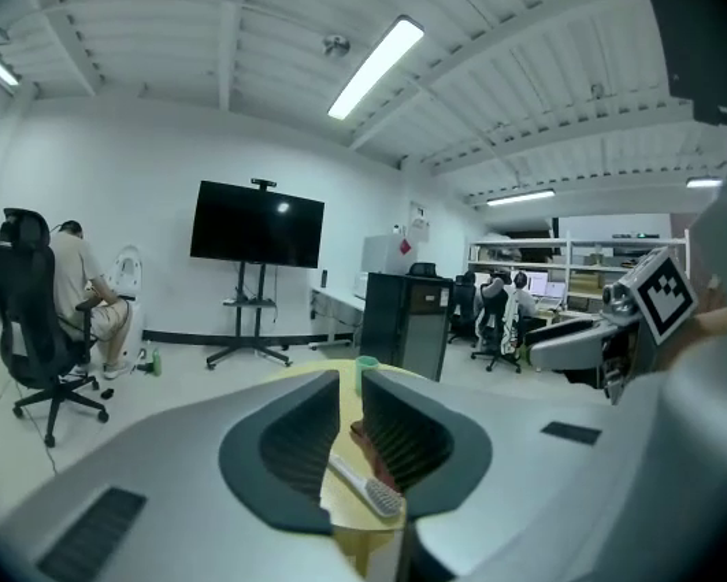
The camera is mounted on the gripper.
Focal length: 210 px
Input: What depth would a depth sensor at the camera report for the surface at (278, 151)? Tell me briefly.
Output: Depth: 3.05 m.
Input: dist the surface at (360, 256) to the surface at (223, 100)? Tell me briefly.
Output: 3.83 m
Input: Compared with the surface at (373, 174), is the surface at (174, 206) farther from the camera?
Output: no
Input: Which is at a greater distance from the camera, the surface at (195, 373) or the surface at (360, 256)? Tell me briefly.
Output: The surface at (360, 256) sits farther back.
Input: What is the distance between the camera and the surface at (462, 362)? Tell me briefly.
Output: About 3.78 m.
Input: distance the surface at (174, 206) and the surface at (462, 362)
Tell me briefly.
Output: Approximately 5.68 m.
Input: Depth estimate for the surface at (223, 100), please. Tell me briefly.
Output: I'd say 2.15 m.
Input: Estimate the real-world distance between the surface at (195, 373) and the surface at (278, 151). Tell me briefly.
Output: Approximately 3.73 m.
